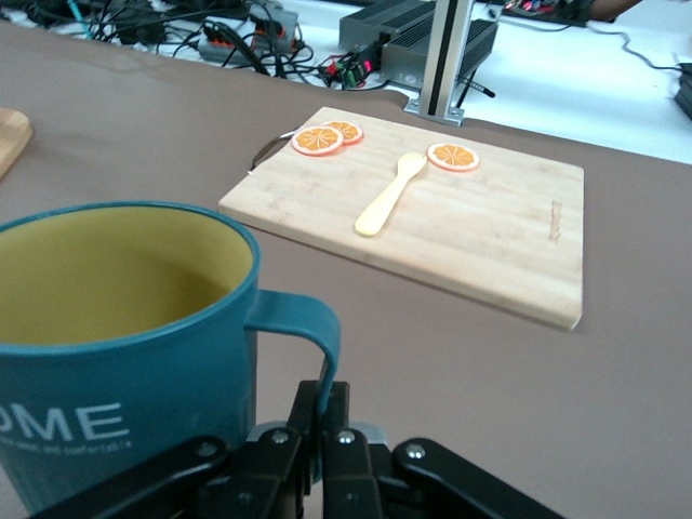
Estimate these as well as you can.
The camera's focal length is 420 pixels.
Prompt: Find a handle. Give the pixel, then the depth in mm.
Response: <315, 325>, 117 millimetres

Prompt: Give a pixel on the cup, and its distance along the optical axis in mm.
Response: <120, 325>, 147 millimetres

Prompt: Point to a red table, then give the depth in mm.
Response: No red table in view.

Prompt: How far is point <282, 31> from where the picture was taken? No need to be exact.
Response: Approximately 719 millimetres.

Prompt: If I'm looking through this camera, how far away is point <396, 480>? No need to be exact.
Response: Approximately 109 millimetres.

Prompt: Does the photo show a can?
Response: No.

